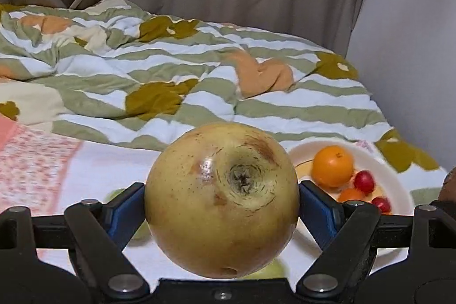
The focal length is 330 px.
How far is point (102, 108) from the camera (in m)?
0.77
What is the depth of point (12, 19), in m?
0.90
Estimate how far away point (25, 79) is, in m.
0.82
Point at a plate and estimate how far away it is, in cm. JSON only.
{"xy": [384, 174], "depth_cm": 44.1}
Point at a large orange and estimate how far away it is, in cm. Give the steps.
Pixel: (332, 166)
Edge pixels: (332, 145), (332, 189)
Size in the image = 189 - 145 = 44 px
Actual size ≈ 5.8 cm
Depth = focal length · actual size / size in the image = 330 · 5.8 / 44 = 43.5 cm
